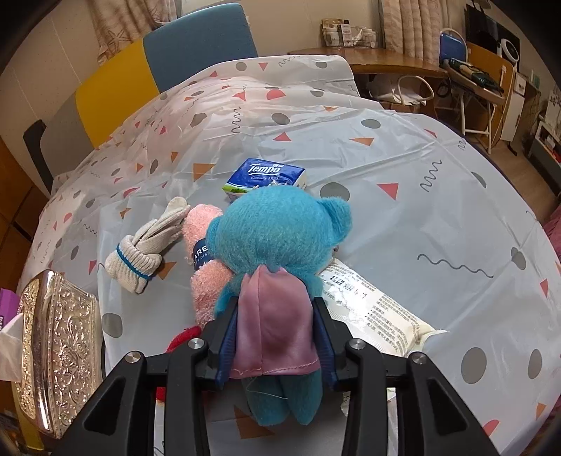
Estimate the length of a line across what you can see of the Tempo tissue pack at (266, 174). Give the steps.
Real span ≈ 8.1 cm
Endpoints: (226, 181), (303, 168)
Span in pixels = √((303 − 226)² + (181 − 168)²) = 78 px
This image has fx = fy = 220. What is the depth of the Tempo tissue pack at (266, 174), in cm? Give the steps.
Depth = focal length × real span ÷ span in pixels = 220 × 8.1 ÷ 78 = 22.8 cm
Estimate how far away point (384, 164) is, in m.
0.223
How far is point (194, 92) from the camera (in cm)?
38.2
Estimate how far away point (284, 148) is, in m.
0.270
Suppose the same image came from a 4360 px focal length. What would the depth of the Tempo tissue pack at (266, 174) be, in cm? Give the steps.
Depth = focal length × real span ÷ span in pixels = 4360 × 8.1 ÷ 78 = 452.8 cm
